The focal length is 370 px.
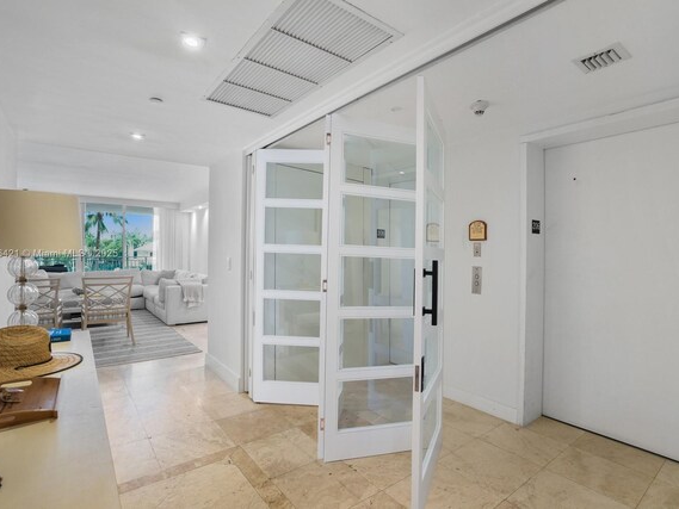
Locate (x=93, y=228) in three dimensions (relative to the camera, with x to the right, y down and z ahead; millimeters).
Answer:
(-6150, -656, 9332)

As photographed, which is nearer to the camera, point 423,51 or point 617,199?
point 423,51

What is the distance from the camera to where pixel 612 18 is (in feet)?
4.94

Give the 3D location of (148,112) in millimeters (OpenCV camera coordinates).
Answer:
(-1405, -1046, 2737)

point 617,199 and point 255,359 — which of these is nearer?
point 617,199

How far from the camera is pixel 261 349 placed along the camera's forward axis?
3321mm

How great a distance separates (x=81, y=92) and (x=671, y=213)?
393cm

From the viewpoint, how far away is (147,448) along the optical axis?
8.19 ft

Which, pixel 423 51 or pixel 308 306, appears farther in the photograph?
pixel 308 306

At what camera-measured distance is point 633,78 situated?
1992 millimetres

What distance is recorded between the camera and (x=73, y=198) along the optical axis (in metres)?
1.63

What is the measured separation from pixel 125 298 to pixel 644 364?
6007 millimetres

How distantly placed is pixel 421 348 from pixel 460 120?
190cm

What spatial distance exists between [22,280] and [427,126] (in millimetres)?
2134

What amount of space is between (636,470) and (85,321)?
6.23 meters

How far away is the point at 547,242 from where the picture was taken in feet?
9.84

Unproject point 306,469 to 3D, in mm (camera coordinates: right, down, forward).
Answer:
(-205, 1332, 2280)

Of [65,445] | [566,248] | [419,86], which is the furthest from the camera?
[566,248]

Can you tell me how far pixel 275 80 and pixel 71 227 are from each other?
1.33 metres

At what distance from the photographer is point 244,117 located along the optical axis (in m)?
2.78

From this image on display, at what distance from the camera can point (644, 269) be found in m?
2.49

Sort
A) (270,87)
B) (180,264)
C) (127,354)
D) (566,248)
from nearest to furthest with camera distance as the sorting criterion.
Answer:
1. (270,87)
2. (566,248)
3. (127,354)
4. (180,264)

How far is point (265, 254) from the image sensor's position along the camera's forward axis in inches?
131
